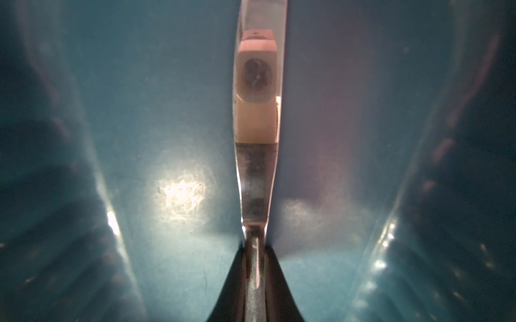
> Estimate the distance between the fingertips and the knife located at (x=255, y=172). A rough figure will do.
5 centimeters
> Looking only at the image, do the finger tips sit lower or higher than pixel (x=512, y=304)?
higher
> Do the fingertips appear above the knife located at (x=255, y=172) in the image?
no
